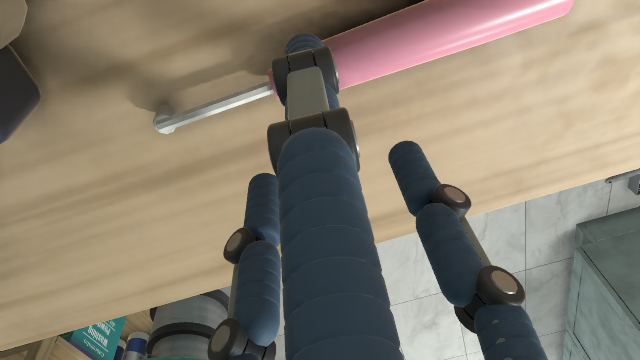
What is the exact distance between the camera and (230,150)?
25.8cm

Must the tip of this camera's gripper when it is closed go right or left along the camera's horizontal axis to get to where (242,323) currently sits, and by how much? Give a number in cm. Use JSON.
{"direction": "left", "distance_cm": 2.8}

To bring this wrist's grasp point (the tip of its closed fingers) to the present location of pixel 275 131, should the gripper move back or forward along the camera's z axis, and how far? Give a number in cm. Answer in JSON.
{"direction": "back", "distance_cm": 8.8}

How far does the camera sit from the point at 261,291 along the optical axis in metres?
0.14

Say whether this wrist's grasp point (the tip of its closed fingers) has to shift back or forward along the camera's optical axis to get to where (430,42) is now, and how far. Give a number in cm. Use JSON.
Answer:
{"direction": "forward", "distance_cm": 2.0}

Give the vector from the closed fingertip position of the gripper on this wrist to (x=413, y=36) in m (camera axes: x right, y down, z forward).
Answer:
(0.040, -0.054, 0.019)

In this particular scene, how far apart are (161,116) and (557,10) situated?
0.20m

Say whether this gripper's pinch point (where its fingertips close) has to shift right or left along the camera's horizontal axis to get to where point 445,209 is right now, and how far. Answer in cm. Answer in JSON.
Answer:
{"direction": "right", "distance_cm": 4.2}

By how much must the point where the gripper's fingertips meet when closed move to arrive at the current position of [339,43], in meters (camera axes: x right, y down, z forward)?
(0.006, -0.053, 0.024)

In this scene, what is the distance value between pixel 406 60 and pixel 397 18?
0.02 m

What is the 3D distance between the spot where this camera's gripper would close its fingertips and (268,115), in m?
0.08

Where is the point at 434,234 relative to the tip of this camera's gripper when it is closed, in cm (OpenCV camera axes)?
(3.6, 3.1, -3.1)

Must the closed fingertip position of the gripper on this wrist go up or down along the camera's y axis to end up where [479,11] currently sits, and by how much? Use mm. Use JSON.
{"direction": "up", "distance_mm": 65}

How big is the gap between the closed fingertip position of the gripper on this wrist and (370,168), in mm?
106

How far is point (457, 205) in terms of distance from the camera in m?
0.15

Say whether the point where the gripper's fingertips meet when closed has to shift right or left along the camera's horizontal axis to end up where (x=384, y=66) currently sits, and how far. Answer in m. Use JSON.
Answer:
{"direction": "right", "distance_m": 0.028}

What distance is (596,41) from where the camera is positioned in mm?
236

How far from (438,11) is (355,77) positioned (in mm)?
48

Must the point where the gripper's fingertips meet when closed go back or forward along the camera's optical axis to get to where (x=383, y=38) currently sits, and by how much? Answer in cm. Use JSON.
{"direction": "forward", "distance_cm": 2.0}

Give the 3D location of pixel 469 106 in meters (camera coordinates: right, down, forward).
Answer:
(0.091, -0.045, 0.255)
